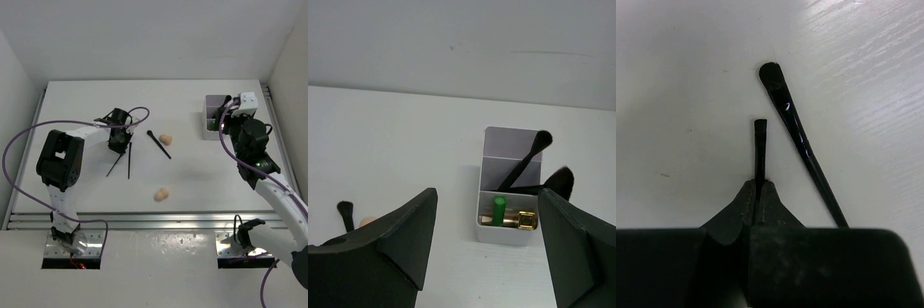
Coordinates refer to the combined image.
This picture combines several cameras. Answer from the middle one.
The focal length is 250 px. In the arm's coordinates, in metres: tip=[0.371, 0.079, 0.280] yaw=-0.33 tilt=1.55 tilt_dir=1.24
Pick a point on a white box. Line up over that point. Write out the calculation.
White box: pixel (507, 235)
Going straight down, the gripper lands at: (483, 298)
Gap right in the image ≈ 0.036 m
Gap up in the image ≈ 0.078 m
Image right, in the arm's axes = (cos(yaw), sin(yaw)) = (cos(-0.33), sin(-0.33)) = (0.946, -0.324)
Image up, in the arm's axes = (-sin(yaw), cos(yaw)) = (0.324, 0.946)
Move = gap right × image right + gap up × image up = 0.036 × (0.946, -0.324) + 0.078 × (0.324, 0.946) = (0.059, 0.062) m
Goal = tip + move = (0.371, 0.079) + (0.059, 0.062) = (0.430, 0.141) m
Distance to move = √(0.059² + 0.062²) = 0.086 m
Already lined up (within 0.02 m)? 0.086 ≥ 0.02, so no
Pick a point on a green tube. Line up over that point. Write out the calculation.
Green tube: pixel (500, 209)
Going straight down, the gripper lands at: (483, 298)
Gap right in the image ≈ 0.024 m
Gap up in the image ≈ 0.106 m
Image right, in the arm's axes = (cos(yaw), sin(yaw)) = (cos(-0.33), sin(-0.33)) = (0.946, -0.324)
Image up, in the arm's axes = (-sin(yaw), cos(yaw)) = (0.324, 0.946)
Move = gap right × image right + gap up × image up = 0.024 × (0.946, -0.324) + 0.106 × (0.324, 0.946) = (0.057, 0.092) m
Goal = tip + move = (0.371, 0.079) + (0.057, 0.092) = (0.428, 0.171) m
Distance to move = √(0.057² + 0.092²) = 0.108 m
Already lined up (within 0.02 m)? 0.108 ≥ 0.02, so no
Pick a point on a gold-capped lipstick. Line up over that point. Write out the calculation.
Gold-capped lipstick: pixel (525, 220)
Going straight down, the gripper lands at: (483, 298)
Gap right in the image ≈ 0.060 m
Gap up in the image ≈ 0.086 m
Image right, in the arm's axes = (cos(yaw), sin(yaw)) = (cos(-0.33), sin(-0.33)) = (0.946, -0.324)
Image up, in the arm's axes = (-sin(yaw), cos(yaw)) = (0.324, 0.946)
Move = gap right × image right + gap up × image up = 0.060 × (0.946, -0.324) + 0.086 × (0.324, 0.946) = (0.085, 0.062) m
Goal = tip + move = (0.371, 0.079) + (0.085, 0.062) = (0.456, 0.141) m
Distance to move = √(0.085² + 0.062²) = 0.105 m
Already lined up (within 0.02 m)? 0.105 ≥ 0.02, so no
